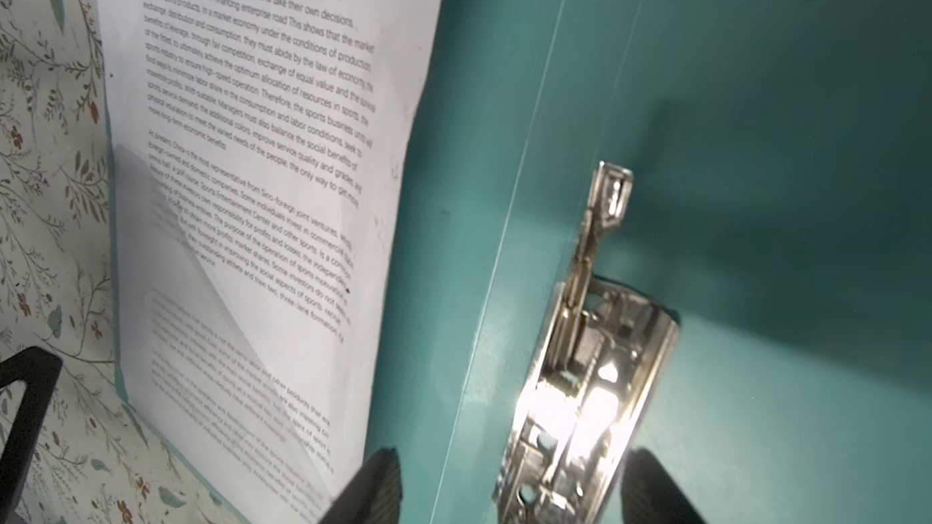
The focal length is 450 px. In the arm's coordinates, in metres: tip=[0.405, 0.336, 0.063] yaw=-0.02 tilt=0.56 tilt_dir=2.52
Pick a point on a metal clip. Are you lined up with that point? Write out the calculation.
Metal clip: pixel (609, 335)
Spot straight below the gripper: (577, 375)
Gap right in the image: about 0.010 m
Gap up in the image: about 0.013 m
Image right, in the arm's axes = (cos(yaw), sin(yaw)) = (cos(-0.02), sin(-0.02)) = (1.000, -0.020)
Image up, in the arm's axes = (-sin(yaw), cos(yaw)) = (0.020, 1.000)
Move = gap right * image right + gap up * image up = 0.010 * (1.000, -0.020) + 0.013 * (0.020, 1.000) = (0.010, 0.013) m
Target = tip + move = (0.405, 0.336) + (0.010, 0.013) = (0.415, 0.349) m
Distance to move = sqrt(0.010^2 + 0.013^2) = 0.016 m
Lined up (within 0.02 m)? 0.016 < 0.02, so yes
